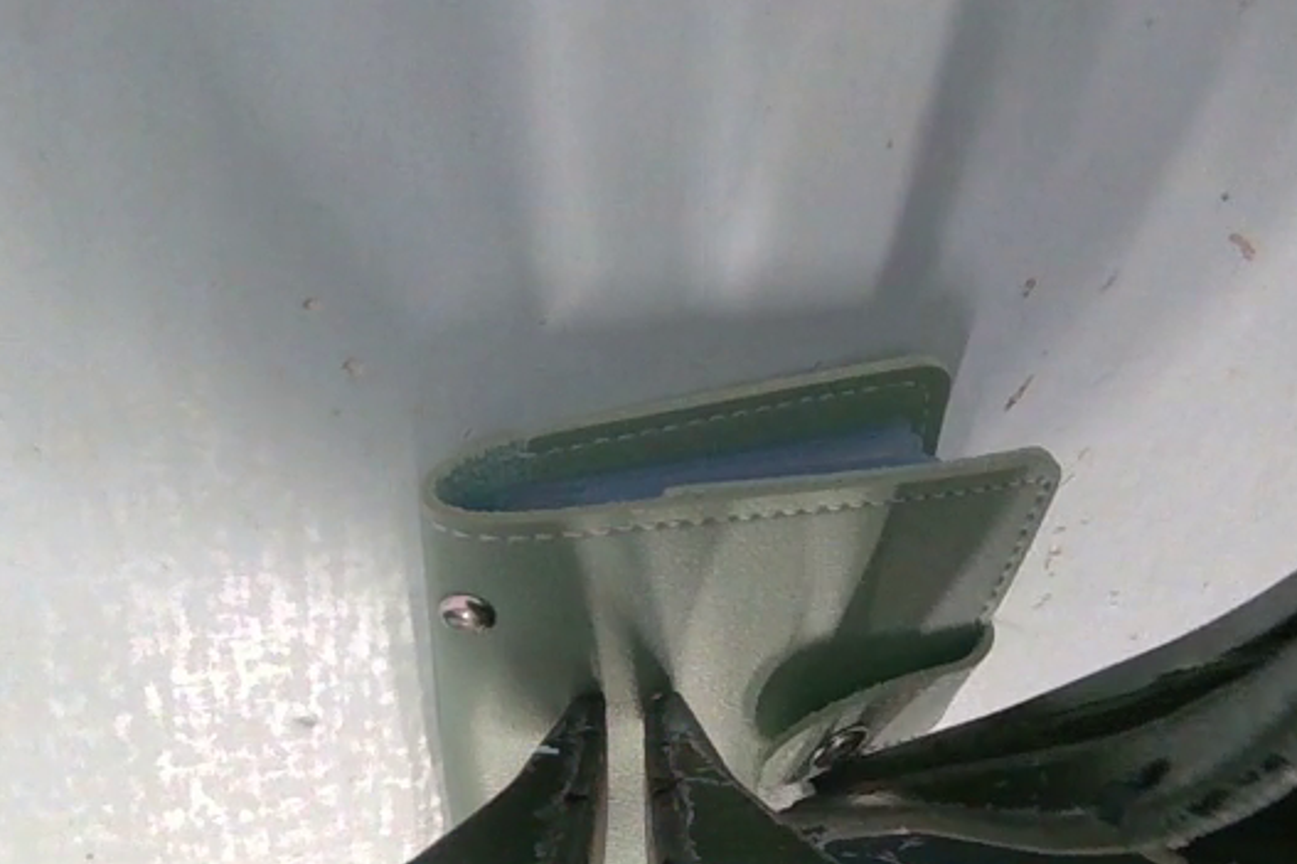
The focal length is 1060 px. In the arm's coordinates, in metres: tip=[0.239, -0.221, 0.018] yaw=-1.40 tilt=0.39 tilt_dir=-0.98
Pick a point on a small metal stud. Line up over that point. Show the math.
Small metal stud: pixel (468, 616)
Spot straight below the gripper: (595, 663)
Gap right in the image: about -0.020 m
Gap up in the image: about 0.027 m
Image right, in the arm's axes = (cos(yaw), sin(yaw)) = (cos(-1.40), sin(-1.40)) = (0.170, -0.985)
Image up, in the arm's axes = (-sin(yaw), cos(yaw)) = (0.985, 0.170)
Move = gap right * image right + gap up * image up = -0.020 * (0.170, -0.985) + 0.027 * (0.985, 0.170) = (0.023, 0.024) m
Goal = tip + move = (0.239, -0.221) + (0.023, 0.024) = (0.262, -0.197) m
Distance to move = sqrt(0.023^2 + 0.024^2) = 0.033 m
Lined up to begin with (within 0.02 m)? 0.033 >= 0.02, so no
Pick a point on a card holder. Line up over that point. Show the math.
Card holder: pixel (729, 545)
Spot straight below the gripper: (595, 663)
Gap right in the image: about 0.013 m
Gap up in the image: about 0.031 m
Image right, in the arm's axes = (cos(yaw), sin(yaw)) = (cos(-1.40), sin(-1.40)) = (0.170, -0.985)
Image up, in the arm's axes = (-sin(yaw), cos(yaw)) = (0.985, 0.170)
Move = gap right * image right + gap up * image up = 0.013 * (0.170, -0.985) + 0.031 * (0.985, 0.170) = (0.033, -0.008) m
Goal = tip + move = (0.239, -0.221) + (0.033, -0.008) = (0.272, -0.229) m
Distance to move = sqrt(0.033^2 + (-0.008)^2) = 0.034 m
Lined up to begin with (within 0.02 m)? 0.034 >= 0.02, so no
